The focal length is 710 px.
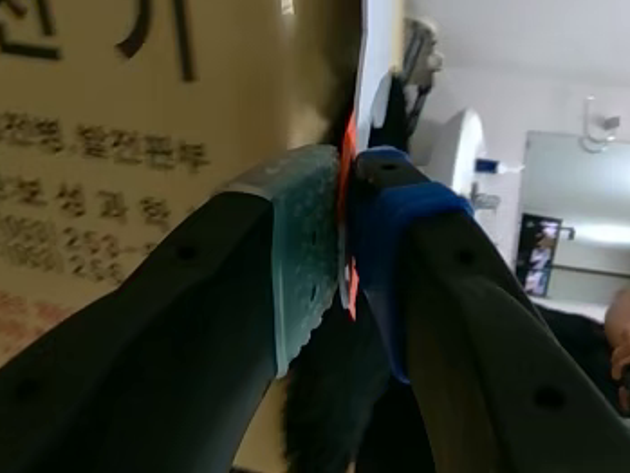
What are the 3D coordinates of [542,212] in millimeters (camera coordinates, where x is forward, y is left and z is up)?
(2745, -908, 95)

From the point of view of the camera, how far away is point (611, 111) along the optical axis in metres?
2.366

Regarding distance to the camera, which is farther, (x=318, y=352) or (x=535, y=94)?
(x=535, y=94)

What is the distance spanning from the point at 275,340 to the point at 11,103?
8.6cm

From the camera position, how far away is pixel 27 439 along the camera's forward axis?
63mm

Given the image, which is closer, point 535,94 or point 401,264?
point 401,264

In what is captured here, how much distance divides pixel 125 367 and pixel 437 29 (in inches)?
92.01

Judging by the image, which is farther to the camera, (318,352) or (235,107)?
(318,352)

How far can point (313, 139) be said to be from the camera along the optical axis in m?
0.146

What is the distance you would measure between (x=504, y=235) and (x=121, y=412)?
245.4cm

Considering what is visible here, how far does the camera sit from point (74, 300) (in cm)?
18.5

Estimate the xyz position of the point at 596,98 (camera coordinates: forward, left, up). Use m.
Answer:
(2.384, -1.004, 0.489)

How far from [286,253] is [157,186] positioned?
2.26 inches

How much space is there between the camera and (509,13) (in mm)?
2020

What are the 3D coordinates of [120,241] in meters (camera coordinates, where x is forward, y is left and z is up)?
(0.167, 0.043, 0.000)

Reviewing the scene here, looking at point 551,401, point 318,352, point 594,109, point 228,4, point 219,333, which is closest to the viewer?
point 551,401

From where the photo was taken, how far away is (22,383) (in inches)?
2.72

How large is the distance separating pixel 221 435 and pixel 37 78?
0.301 feet

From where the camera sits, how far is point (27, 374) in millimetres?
70

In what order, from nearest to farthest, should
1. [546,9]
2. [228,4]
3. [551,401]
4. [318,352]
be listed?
1. [551,401]
2. [228,4]
3. [318,352]
4. [546,9]

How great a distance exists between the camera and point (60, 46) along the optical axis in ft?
0.460

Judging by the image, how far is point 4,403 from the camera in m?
0.067

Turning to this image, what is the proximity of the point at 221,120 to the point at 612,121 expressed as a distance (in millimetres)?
2498
